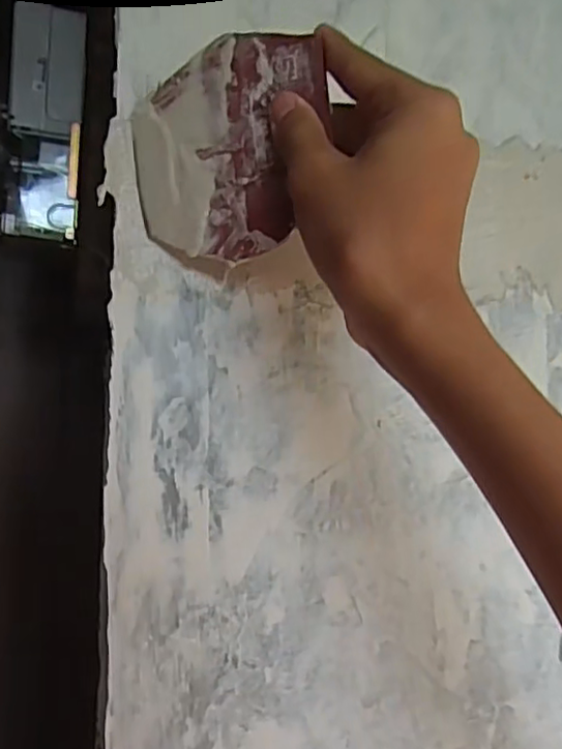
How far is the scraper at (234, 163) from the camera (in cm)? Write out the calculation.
Endpoints: (232, 33), (232, 263)
Real size ~ 10.6 cm
Apparent size = 263 - 33 = 230 px
Focal length ~ 650 px
Distance = focal length * real size / apparent size = 650 * 10.6 / 230 = 30.0 cm
